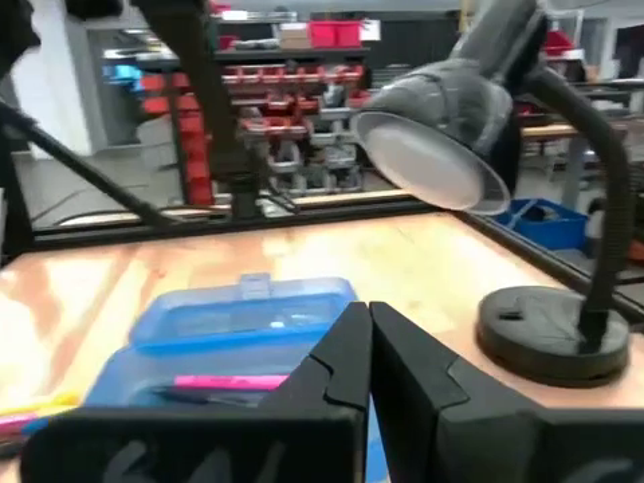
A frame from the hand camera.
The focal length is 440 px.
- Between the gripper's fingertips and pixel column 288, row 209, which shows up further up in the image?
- Pixel column 288, row 209 is further up in the image.
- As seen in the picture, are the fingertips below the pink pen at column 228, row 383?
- No.
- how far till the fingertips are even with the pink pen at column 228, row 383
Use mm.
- In the pointing direction, the distance still to close between the jaws and the pink pen at column 228, row 383 is 189mm.
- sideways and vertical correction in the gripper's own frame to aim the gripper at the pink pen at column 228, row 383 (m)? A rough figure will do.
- To center the pink pen at column 228, row 383 on the tool axis, the gripper moves 0.09m to the left and 0.17m down.
